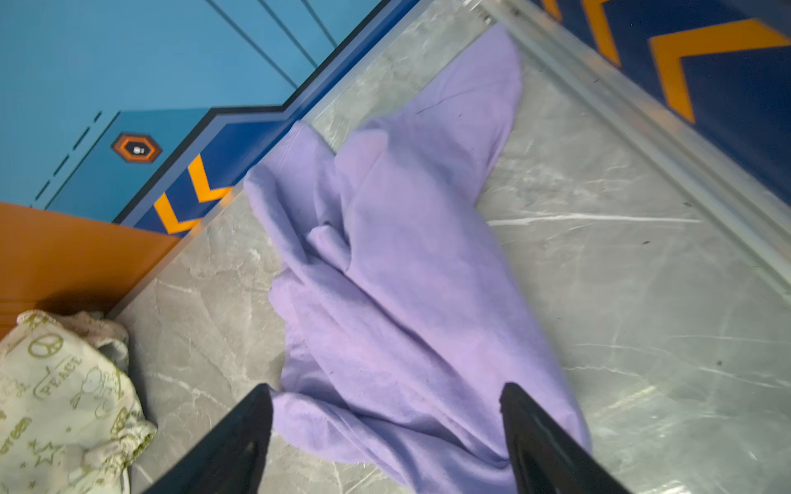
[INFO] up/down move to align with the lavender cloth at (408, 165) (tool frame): up by 0.038 m
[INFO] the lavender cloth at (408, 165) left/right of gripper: right
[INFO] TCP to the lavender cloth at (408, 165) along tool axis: 0.155 m
